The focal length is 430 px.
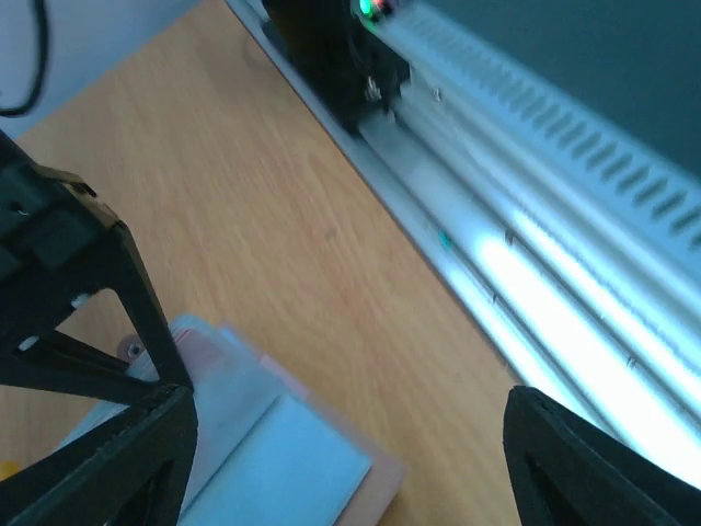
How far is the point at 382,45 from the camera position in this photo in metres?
0.336

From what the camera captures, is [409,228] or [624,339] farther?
[409,228]

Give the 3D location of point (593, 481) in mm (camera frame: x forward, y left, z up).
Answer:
(62, -36, -32)

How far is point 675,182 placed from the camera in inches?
8.64

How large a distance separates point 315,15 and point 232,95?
12.6cm

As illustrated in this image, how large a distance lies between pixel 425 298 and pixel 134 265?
153 mm

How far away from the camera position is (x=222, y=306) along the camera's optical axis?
0.295 metres

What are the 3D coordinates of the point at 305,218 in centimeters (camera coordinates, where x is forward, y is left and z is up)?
(30.4, 3.0, 2.9)

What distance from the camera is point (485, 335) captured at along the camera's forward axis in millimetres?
223

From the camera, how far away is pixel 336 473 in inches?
7.30

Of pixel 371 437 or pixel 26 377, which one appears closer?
pixel 26 377

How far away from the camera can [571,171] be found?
0.798 feet

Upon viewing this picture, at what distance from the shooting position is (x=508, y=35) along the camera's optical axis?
30.8 cm

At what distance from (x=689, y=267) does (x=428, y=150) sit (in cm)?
15.9

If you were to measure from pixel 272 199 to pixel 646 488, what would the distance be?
0.294 metres

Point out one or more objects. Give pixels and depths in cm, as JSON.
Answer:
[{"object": "holder", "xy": [275, 461], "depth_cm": 18.8}]

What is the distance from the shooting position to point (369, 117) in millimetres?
323
